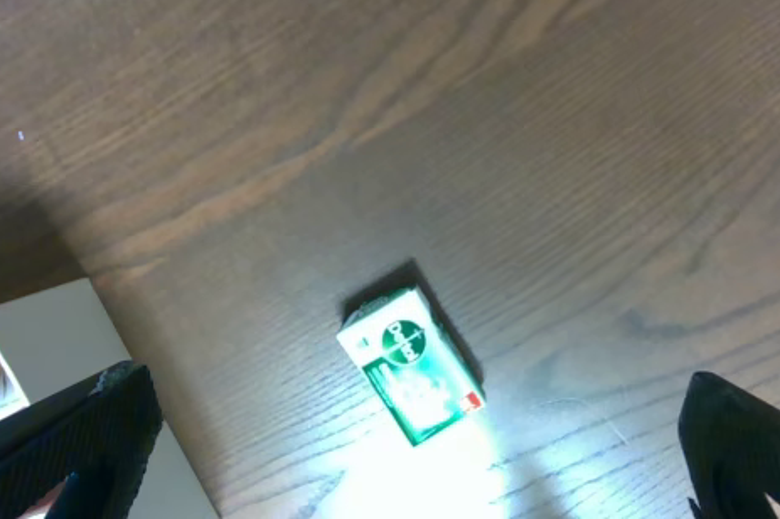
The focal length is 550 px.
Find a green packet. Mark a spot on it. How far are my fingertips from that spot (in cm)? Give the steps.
Where the fingertips would meet: at (410, 414), depth ≈ 9.5 cm
Green packet: at (395, 341), depth ≈ 32.7 cm
Ahead = object depth − fingertip depth = 32.7 − 9.5 = 23.2 cm
Right of the fingertips ≈ -0.9 cm
Down from the fingertips ≈ 4.2 cm
Total distance = √(ahead² + right² + down²) = √(23.2² + (-0.9)² + 4.2²) = 23.6 cm
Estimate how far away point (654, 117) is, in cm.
34.4
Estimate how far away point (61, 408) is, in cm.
7.8
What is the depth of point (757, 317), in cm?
35.3
